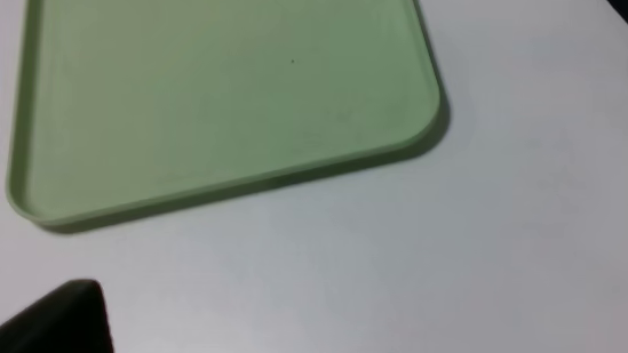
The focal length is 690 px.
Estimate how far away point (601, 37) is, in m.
0.430
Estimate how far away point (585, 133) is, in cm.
39.8
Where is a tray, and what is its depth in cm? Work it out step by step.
Location: (224, 38)
Opposite edges: (23, 50), (427, 50)
Apparent size = 427 - 23 = 404 px
Actual size: about 26.4 cm
Distance = focal length * actual size / apparent size = 690 * 26.4 / 404 = 45.1 cm
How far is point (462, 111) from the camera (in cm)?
41.5
